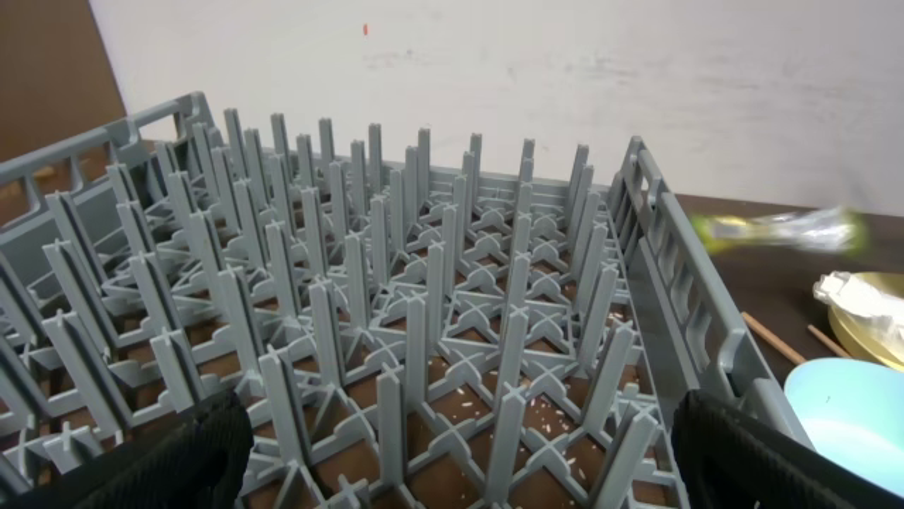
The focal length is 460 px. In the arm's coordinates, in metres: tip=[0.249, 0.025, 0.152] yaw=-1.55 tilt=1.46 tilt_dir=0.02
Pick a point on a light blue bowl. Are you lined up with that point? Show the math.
Light blue bowl: at (842, 390)
Where the gripper would land if lowered straight down: below the image
Gap right in the image ≈ 0.248 m
Gap up in the image ≈ 0.133 m
Image right, in the arm's axes = (cos(yaw), sin(yaw)) = (cos(-1.55), sin(-1.55)) = (0.021, -1.000)
Image up, in the arm's axes = (-sin(yaw), cos(yaw)) = (1.000, 0.021)
Move = gap right * image right + gap up * image up = 0.248 * (0.021, -1.000) + 0.133 * (1.000, 0.021) = (0.138, -0.245) m
Target = tip + move = (0.249, 0.025) + (0.138, -0.245) = (0.387, -0.220) m
Distance to move = sqrt(0.138^2 + (-0.245)^2) = 0.281 m
Lined up (within 0.02 m)? 0.281 >= 0.02, so no
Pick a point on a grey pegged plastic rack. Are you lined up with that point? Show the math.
Grey pegged plastic rack: at (466, 320)
Where the gripper would land if lowered straight down: below the image
Gap right in the image ≈ 0.017 m
Gap up in the image ≈ 0.200 m
Image right, in the arm's axes = (cos(yaw), sin(yaw)) = (cos(-1.55), sin(-1.55)) = (0.021, -1.000)
Image up, in the arm's axes = (-sin(yaw), cos(yaw)) = (1.000, 0.021)
Move = gap right * image right + gap up * image up = 0.017 * (0.021, -1.000) + 0.200 * (1.000, 0.021) = (0.200, -0.013) m
Target = tip + move = (0.249, 0.025) + (0.200, -0.013) = (0.449, 0.012) m
Distance to move = sqrt(0.200^2 + (-0.013)^2) = 0.200 m
Lined up (within 0.02 m)? 0.200 >= 0.02, so no
